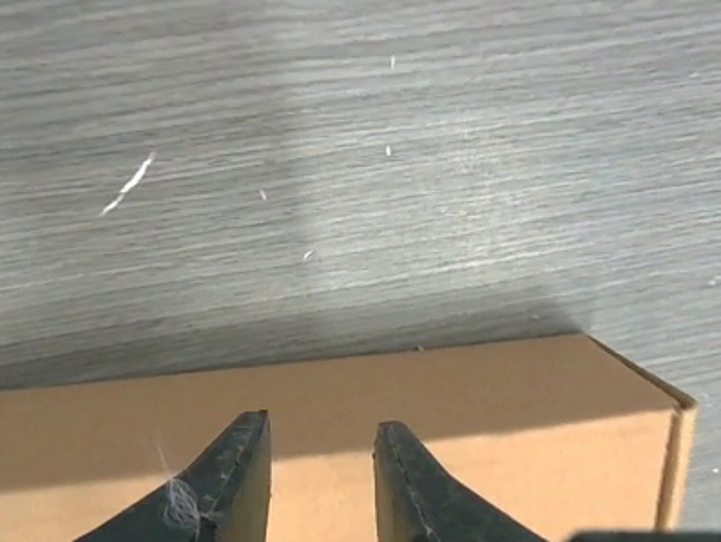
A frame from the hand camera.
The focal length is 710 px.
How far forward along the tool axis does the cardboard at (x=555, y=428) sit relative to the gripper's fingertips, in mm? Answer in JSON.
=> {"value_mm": 28}
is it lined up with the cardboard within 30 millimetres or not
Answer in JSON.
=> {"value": false}
